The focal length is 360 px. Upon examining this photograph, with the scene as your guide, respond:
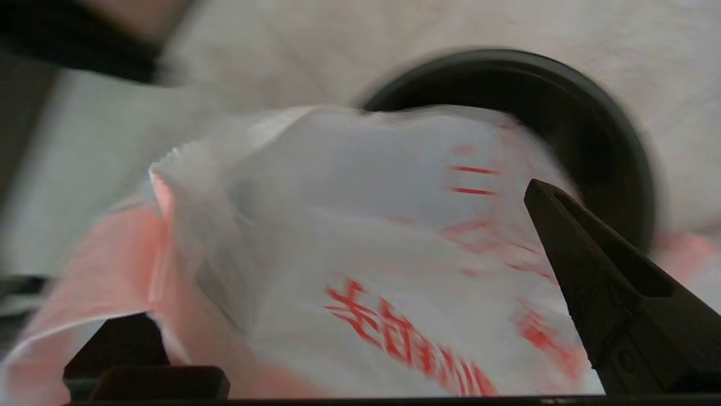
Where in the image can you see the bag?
(350,243)

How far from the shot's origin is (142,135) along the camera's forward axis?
68.3 centimetres

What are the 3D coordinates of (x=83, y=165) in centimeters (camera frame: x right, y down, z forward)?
(-57.8, -7.9, 73.7)

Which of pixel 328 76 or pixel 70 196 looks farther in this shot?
pixel 70 196

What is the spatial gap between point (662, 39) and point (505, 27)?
17.4cm

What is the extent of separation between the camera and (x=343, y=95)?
552mm

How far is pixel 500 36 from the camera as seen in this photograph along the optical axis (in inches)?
18.55

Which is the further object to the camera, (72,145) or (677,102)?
(72,145)

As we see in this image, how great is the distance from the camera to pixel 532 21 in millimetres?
455

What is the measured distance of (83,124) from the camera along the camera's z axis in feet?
2.362

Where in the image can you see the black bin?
[608,129]

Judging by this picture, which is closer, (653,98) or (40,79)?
(653,98)

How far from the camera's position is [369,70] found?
1.757 ft

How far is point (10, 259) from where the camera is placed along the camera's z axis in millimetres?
847

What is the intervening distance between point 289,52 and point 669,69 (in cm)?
50.7

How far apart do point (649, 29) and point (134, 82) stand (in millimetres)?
791

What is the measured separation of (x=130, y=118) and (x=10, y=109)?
0.221 meters

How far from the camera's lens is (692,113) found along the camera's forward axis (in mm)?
414

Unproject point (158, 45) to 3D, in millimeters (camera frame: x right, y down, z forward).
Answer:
(-351, -272, 615)
